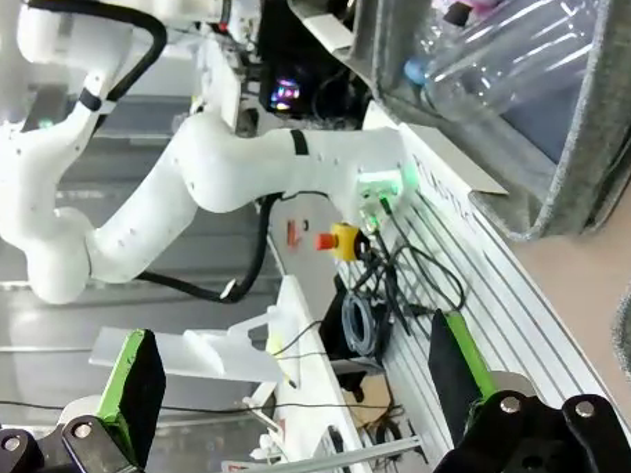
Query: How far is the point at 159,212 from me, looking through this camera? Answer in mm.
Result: 692
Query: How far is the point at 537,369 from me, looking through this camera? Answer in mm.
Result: 481
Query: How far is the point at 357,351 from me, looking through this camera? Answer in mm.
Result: 811
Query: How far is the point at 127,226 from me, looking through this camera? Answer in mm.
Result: 700
